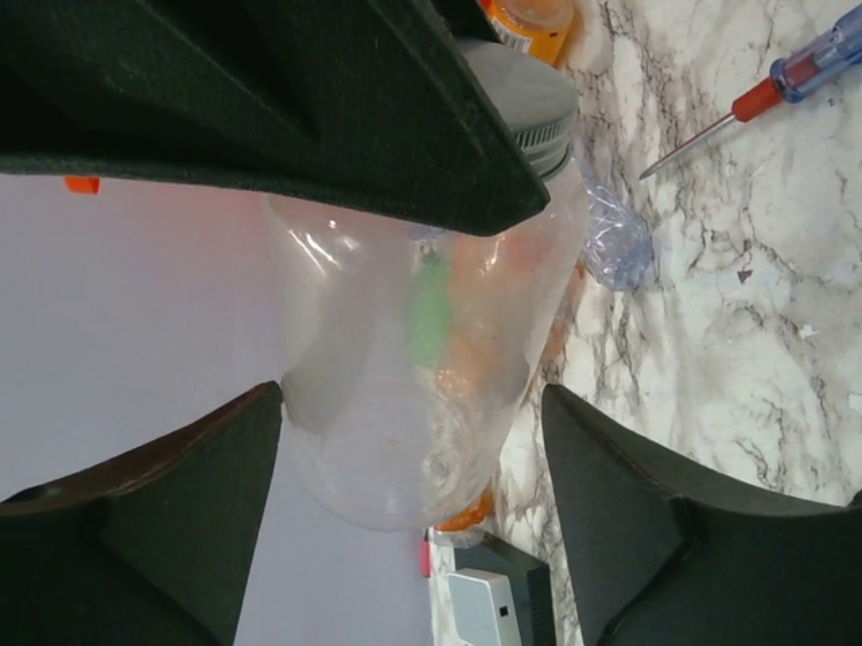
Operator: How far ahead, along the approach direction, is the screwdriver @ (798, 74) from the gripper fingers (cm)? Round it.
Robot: About 17 centimeters along the axis.
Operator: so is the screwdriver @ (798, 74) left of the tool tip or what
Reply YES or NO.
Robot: NO
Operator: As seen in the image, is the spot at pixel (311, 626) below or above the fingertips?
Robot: In the image, the spot at pixel (311, 626) is below the fingertips.
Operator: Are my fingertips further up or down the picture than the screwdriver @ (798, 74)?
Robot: In the picture, the fingertips appear further down.
